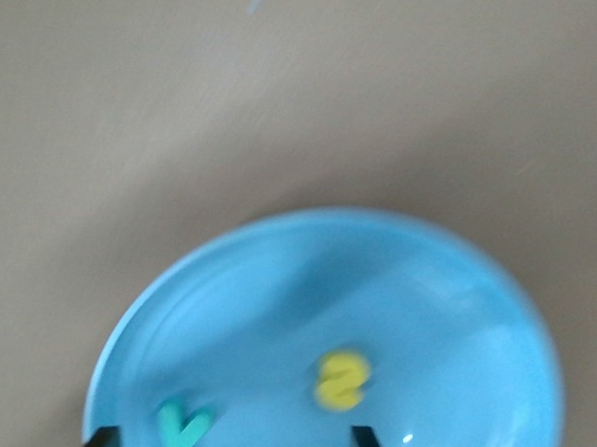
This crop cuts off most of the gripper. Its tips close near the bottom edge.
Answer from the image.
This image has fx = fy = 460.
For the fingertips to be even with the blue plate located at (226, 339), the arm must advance 38mm.
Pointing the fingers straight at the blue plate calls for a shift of 7mm left and 28mm up.
